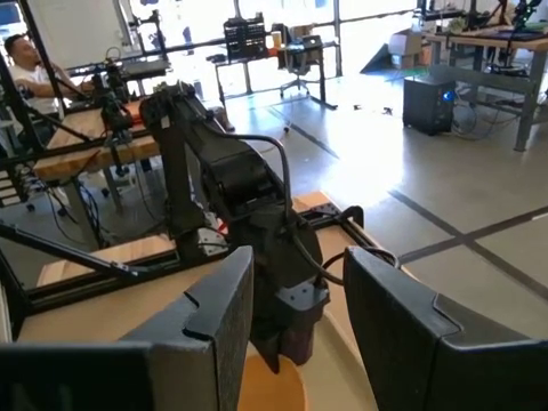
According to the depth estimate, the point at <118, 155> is 1.20 m from the camera.
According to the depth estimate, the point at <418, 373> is 0.07 m from the camera.
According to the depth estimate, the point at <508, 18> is 2.31 m from the camera.
